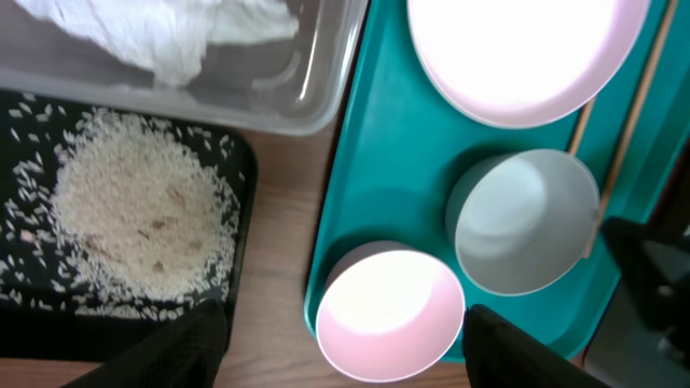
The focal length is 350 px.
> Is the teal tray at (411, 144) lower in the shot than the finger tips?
No.
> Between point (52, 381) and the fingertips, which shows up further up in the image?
In the image, the fingertips appear further up.
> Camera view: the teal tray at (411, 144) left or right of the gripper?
That's right.
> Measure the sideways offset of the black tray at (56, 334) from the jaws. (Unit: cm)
Probably 23.5 cm to the left.
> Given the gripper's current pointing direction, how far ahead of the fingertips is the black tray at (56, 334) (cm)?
The black tray at (56, 334): 13.1 cm.
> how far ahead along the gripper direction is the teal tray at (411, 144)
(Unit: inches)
The teal tray at (411, 144): 8.0 in.
